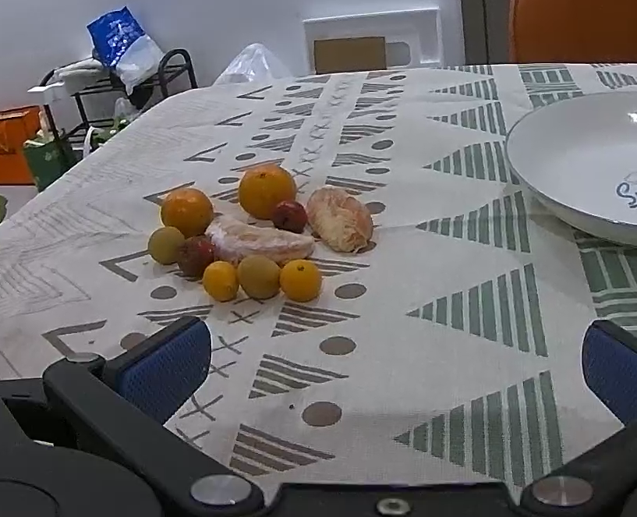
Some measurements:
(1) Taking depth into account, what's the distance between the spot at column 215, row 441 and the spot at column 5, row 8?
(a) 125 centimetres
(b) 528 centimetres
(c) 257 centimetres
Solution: c
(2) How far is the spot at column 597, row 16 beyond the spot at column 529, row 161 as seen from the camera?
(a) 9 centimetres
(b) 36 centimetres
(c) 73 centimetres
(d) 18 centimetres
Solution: b
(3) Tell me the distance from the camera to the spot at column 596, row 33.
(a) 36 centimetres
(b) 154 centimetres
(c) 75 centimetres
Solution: c
